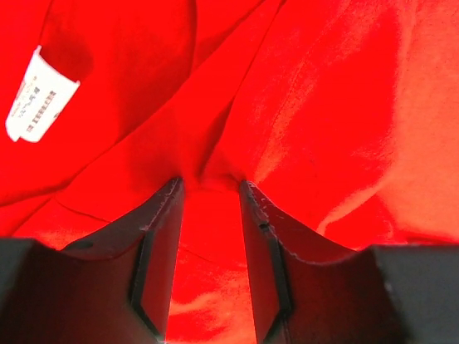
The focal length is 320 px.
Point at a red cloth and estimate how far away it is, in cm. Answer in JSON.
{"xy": [307, 71], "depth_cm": 14.1}
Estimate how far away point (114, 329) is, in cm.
6.7
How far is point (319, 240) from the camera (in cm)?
8.1
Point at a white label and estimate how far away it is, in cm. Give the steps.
Position in the image: (45, 92)
Edges: (10, 137), (55, 70)
Apparent size = √((55 − 10)² + (137 − 70)²) = 81 px
Real size ≈ 2.8 cm
Distance from the camera = focal length × real size ÷ apparent size = 320 × 2.8 ÷ 81 = 11.1 cm
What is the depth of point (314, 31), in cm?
13.2
